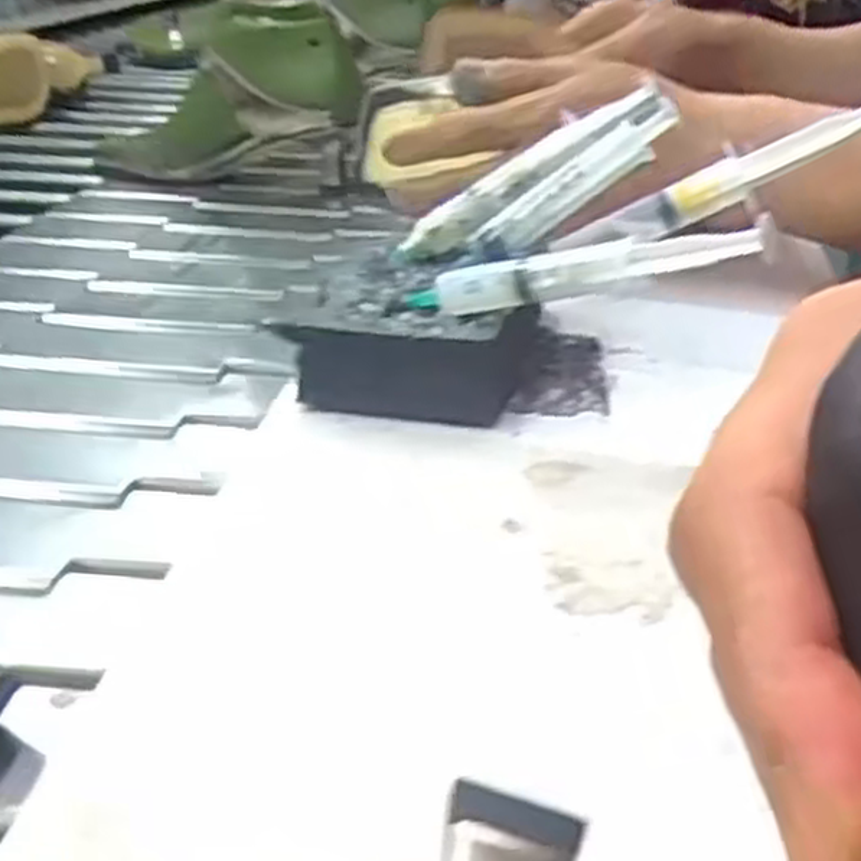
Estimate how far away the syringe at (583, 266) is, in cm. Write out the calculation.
Edge pixels: (404, 301), (762, 238)
Actual size ≈ 12.8 cm
Size in pixels = √((762 − 404)² + (301 − 238)²) = 364 px
Focal length ≈ 1080 px
Depth = focal length × actual size ÷ size in pixels = 1080 × 12.8 ÷ 364 = 38.0 cm
